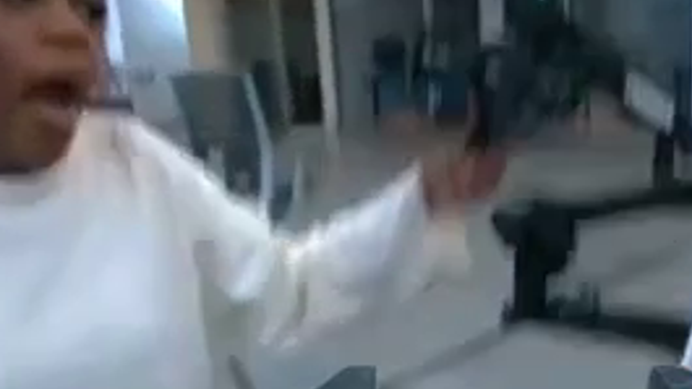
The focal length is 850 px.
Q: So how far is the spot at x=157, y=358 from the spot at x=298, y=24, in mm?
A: 4697 mm
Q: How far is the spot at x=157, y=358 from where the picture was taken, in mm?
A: 776 mm
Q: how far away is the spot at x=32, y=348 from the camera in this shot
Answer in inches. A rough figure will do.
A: 28 in
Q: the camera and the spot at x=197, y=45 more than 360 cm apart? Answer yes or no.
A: yes
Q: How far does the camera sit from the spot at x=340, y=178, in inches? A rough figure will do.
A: 190 in
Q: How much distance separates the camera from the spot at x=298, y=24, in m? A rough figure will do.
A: 5.32 m
